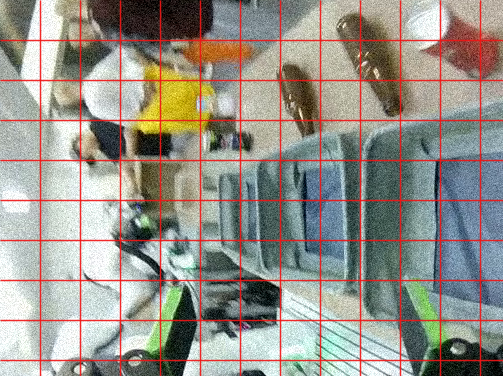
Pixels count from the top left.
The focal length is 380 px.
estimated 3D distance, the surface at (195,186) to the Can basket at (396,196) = 2132 millimetres
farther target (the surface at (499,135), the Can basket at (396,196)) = The Can basket at (396,196)
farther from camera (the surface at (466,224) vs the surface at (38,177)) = The surface at (38,177)
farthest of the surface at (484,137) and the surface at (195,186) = The surface at (195,186)
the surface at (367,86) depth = 571 millimetres
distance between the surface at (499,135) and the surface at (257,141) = 750 millimetres
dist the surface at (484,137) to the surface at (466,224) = 97 millimetres
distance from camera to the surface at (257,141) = 1037 millimetres
